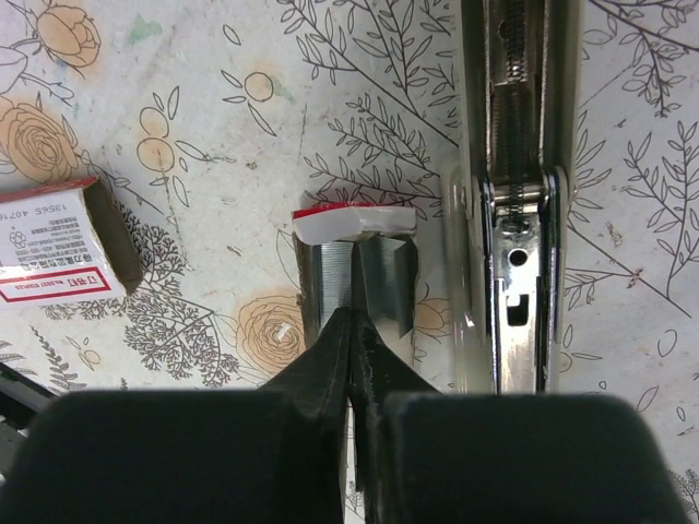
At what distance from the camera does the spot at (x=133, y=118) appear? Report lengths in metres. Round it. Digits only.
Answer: 0.13
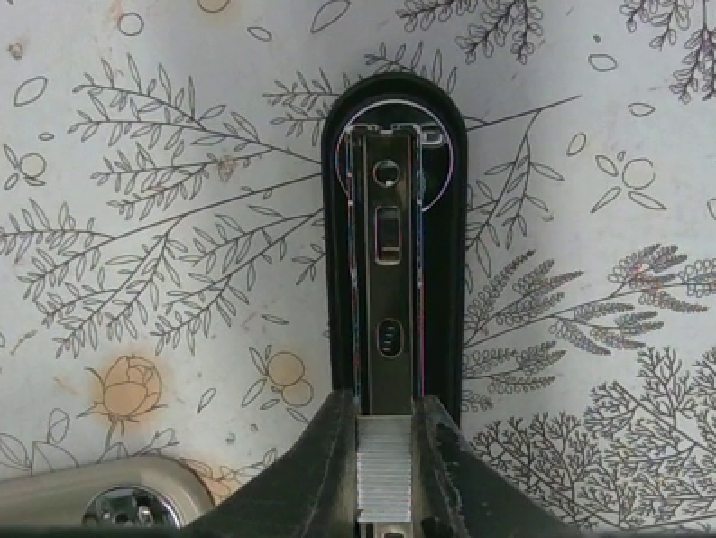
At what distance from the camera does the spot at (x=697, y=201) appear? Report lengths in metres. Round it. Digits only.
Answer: 0.18
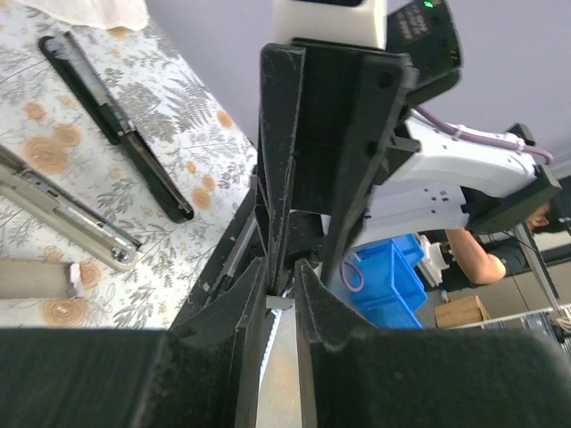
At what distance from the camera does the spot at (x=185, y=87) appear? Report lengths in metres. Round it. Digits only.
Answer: 0.63
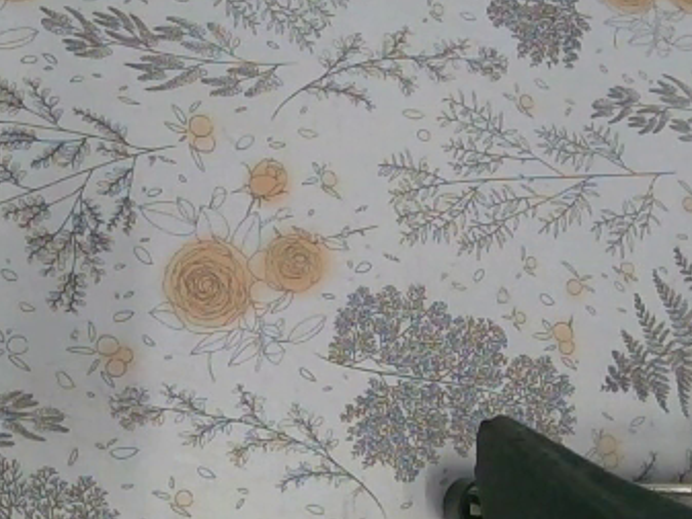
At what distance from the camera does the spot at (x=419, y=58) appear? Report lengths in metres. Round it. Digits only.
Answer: 0.41
